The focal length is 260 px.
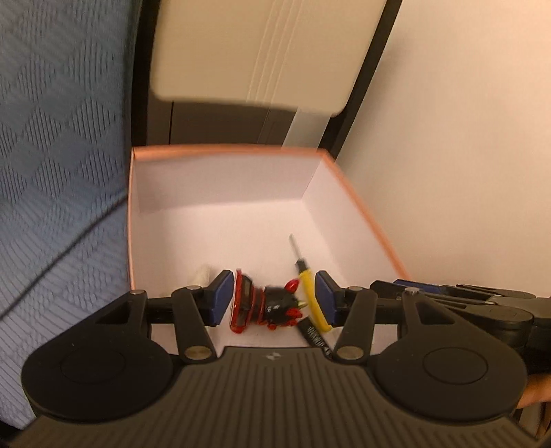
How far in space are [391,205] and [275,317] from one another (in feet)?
1.026

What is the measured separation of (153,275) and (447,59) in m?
0.587

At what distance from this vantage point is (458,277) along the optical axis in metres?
0.367

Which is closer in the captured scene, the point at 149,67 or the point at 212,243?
the point at 149,67

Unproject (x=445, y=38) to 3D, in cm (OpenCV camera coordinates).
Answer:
(30.4, -33.1, 31.0)

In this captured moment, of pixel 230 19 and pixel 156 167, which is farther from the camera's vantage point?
pixel 156 167

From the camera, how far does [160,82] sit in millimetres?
276

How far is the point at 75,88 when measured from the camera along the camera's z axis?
0.240 m

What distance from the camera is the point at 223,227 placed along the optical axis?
15.68 inches

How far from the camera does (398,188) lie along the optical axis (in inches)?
17.87

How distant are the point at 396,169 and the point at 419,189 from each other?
59 mm

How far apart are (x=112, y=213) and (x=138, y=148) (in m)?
0.125

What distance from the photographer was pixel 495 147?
0.290m

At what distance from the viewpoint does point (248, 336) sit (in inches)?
12.55

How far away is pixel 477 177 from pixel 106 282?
587 mm

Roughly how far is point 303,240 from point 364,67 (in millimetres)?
313

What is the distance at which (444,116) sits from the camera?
359 mm

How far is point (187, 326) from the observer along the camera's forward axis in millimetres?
73

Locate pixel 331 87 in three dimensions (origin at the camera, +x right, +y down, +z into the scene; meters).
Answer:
(0.084, -0.214, 0.377)

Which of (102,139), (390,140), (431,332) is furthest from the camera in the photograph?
(390,140)

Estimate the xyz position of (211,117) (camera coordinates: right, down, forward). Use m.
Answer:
(-0.105, -0.160, 0.376)

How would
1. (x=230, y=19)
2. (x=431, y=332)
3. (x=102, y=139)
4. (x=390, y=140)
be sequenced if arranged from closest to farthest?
1. (x=431, y=332)
2. (x=230, y=19)
3. (x=102, y=139)
4. (x=390, y=140)
